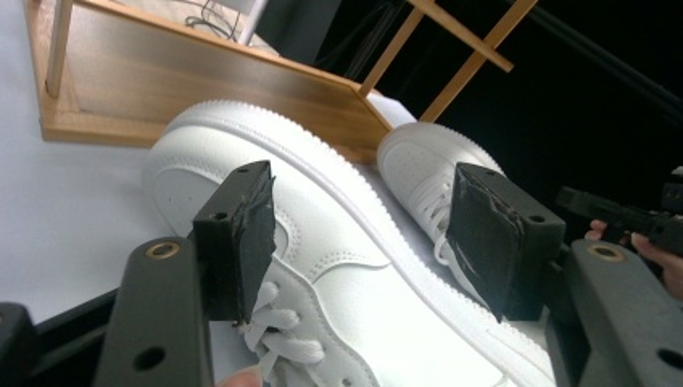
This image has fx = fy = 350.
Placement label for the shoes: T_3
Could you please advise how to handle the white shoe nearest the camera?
Grip it gently by its sides with clean gripper pads, so the white surface isn't scuffed or marked.

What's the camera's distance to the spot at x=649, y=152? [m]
approx. 1.020 meters

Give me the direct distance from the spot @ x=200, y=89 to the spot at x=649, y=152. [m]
approx. 1.243 meters

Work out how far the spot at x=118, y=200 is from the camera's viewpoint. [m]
approx. 0.220 meters

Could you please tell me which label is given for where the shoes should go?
T_3

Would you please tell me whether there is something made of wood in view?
Yes, there is.

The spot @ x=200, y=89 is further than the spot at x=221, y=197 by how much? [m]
approx. 0.271 meters

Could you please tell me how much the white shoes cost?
I can't tell from the photo.

